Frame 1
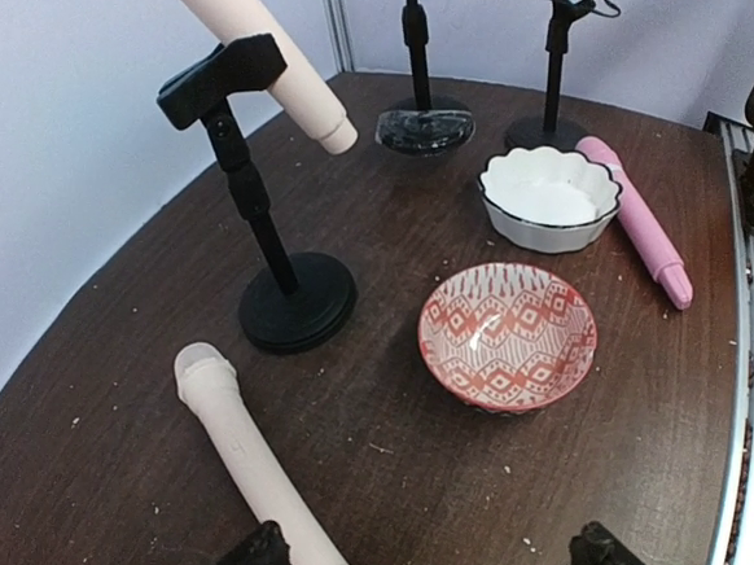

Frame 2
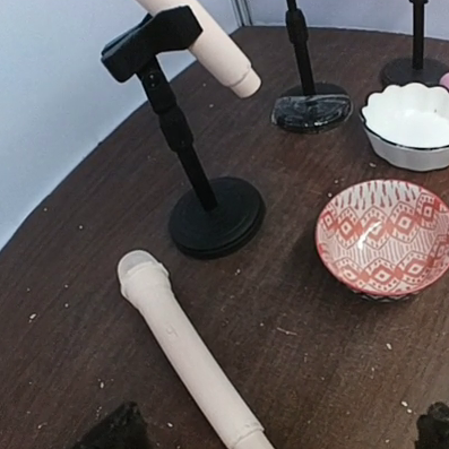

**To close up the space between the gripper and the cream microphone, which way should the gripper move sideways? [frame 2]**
left

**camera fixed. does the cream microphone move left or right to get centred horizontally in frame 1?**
right

